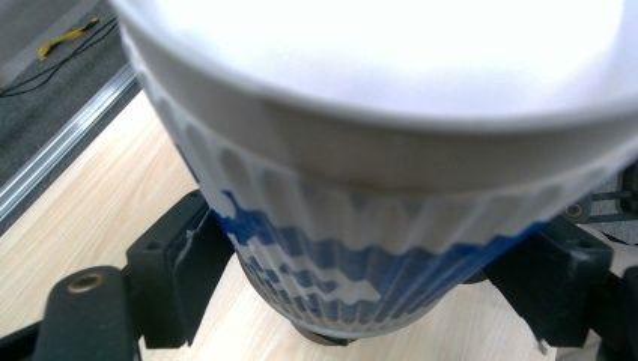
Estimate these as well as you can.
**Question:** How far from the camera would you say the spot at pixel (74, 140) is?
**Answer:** 118.6 cm

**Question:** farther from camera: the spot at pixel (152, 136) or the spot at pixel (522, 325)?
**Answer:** the spot at pixel (152, 136)

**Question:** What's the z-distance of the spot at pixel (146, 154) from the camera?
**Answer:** 42.7 cm

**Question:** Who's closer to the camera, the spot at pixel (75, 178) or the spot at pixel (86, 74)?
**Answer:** the spot at pixel (75, 178)

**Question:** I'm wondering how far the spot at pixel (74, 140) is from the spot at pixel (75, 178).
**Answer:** 98.1 cm

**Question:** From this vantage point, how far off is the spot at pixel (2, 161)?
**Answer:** 116.3 cm

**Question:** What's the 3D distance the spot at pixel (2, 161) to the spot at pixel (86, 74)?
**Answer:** 44.5 cm

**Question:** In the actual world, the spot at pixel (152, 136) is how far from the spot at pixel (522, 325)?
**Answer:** 49.7 cm

